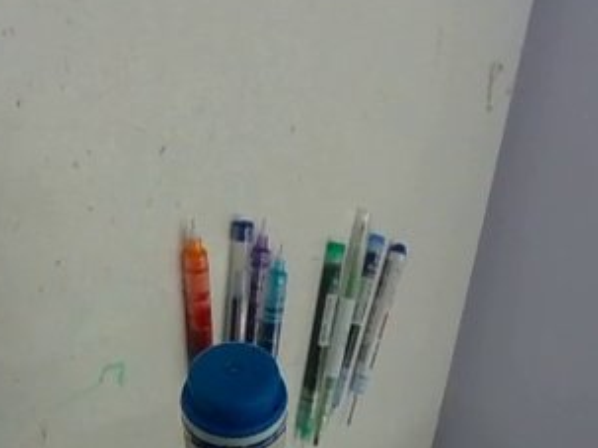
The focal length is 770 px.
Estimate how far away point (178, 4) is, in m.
0.262
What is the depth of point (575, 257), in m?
0.784
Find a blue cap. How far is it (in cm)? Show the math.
Location: (233, 391)
Edge pixels: (184, 389), (285, 389)
Size in the image = 285 − 184 = 101 px
Real size ≈ 1.4 cm
Distance = focal length × real size ÷ size in the image = 770 × 1.4 ÷ 101 = 10.7 cm
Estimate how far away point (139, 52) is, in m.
0.250
